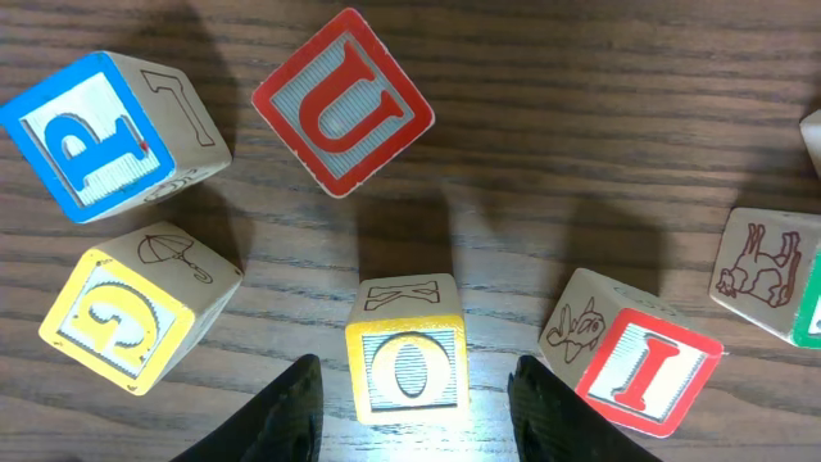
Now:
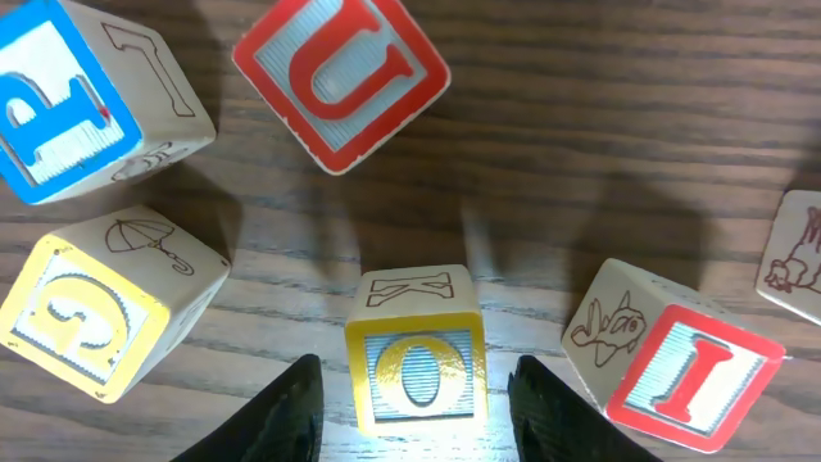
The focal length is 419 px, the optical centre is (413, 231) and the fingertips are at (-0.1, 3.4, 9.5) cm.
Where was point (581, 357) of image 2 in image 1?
[554, 355]
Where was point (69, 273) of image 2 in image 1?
[108, 282]
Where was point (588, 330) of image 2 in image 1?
[560, 331]
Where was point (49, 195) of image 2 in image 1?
[94, 216]
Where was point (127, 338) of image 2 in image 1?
[157, 338]
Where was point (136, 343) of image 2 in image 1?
[164, 342]
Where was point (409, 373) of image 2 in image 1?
[401, 368]
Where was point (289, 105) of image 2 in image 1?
[299, 140]
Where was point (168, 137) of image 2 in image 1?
[194, 165]
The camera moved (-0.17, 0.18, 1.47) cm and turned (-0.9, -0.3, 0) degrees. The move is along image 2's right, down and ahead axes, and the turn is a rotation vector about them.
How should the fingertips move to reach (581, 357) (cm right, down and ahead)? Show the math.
In image 1: (554, 355)
Lens distortion: small
Corrected for the turn = (554, 355) rotated by (0.9, 0.3, 0) degrees = (556, 348)
Disparity in x = 556 - 581 = -25 px
Pixels from centre = 556 - 413 = 143 px
Depth = (focal length × move right - pixels from centre × move ahead) / disparity = (419 × (-0.17) - 143 × 1.47) / (-25) = (-71.23 - 210.21) / (-25) = -281.44 / (-25) = 11.3 cm
Right of the camera = (x - centre x) × depth / focal length = (581 - 413) × 11.3 / 419 = 4.5 cm
Down from the camera = (y - centre y) × depth / focal length = (357 - 231) × 11.3 / 419 = 3.4 cm
From the fingertips = (right, down, depth) - fingertips = (4.5, 3.4, 11.3) - (-0.1, 3.4, 9.5) = (4.6, 0.0, 1.8) cm
Would the fingertips close on that exact spot? no
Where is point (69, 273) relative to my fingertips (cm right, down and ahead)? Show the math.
In image 1: (108, 282)
Lens distortion: small
Corrected for the turn = (108, 282) rotated by (0.9, 0.3, 0) degrees = (112, 275)
Disparity in x = 112 - 69 = 43 px
Pixels from centre = 112 - 413 = -301 px
Depth = (focal length × move right - pixels from centre × move ahead) / disparity = (419 × (-0.17) - (-301) × 1.47) / 43 = (-71.23 - (-442.47)) / 43 = 371.24 / 43 = 8.6 cm
Right of the camera = (x - centre x) × depth / focal length = (69 - 413) × 8.6 / 419 = -7.1 cm
Down from the camera = (y - centre y) × depth / focal length = (273 - 231) × 8.6 / 419 = 0.9 cm
From the fingertips = (right, down, depth) - fingertips = (-7.1, 0.9, 8.6) - (-0.1, 3.4, 9.5) = (-7.0, -2.5, -0.9) cm
Would the fingertips close on that exact spot? no
